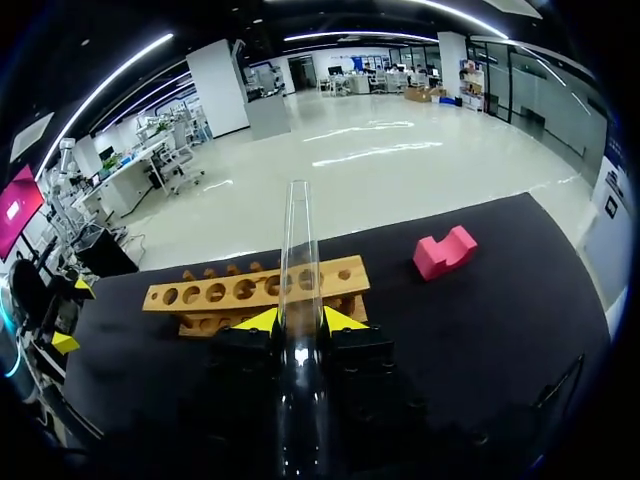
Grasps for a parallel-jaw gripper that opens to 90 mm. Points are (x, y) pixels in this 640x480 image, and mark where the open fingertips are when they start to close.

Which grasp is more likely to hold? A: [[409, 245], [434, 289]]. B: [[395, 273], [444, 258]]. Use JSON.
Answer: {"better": "A", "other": "slips"}

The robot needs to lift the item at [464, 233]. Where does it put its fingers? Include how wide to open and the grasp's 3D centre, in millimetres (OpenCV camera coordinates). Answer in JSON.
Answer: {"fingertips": [[436, 239], [455, 274]], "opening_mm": 64, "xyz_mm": [188, 31, 241]}

